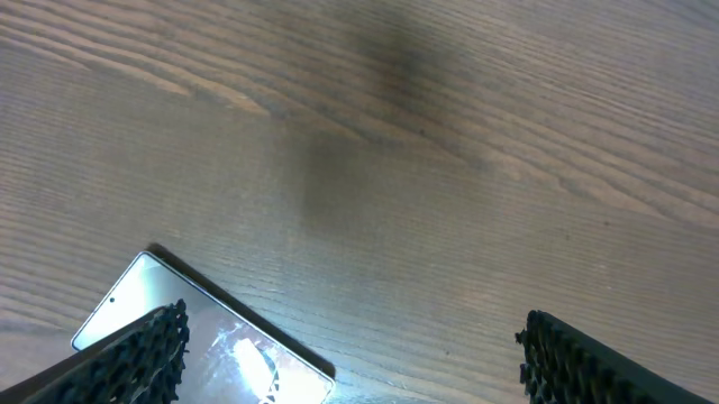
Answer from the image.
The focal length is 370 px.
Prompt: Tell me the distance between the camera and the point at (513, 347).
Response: about 28.3 cm

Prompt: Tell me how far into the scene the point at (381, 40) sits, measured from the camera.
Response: about 29.6 cm

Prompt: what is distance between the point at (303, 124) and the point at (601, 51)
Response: about 27.3 cm

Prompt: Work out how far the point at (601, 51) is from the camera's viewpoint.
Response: about 32.4 cm

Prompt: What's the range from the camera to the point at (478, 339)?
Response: about 28.0 cm

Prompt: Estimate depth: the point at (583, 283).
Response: about 29.7 cm

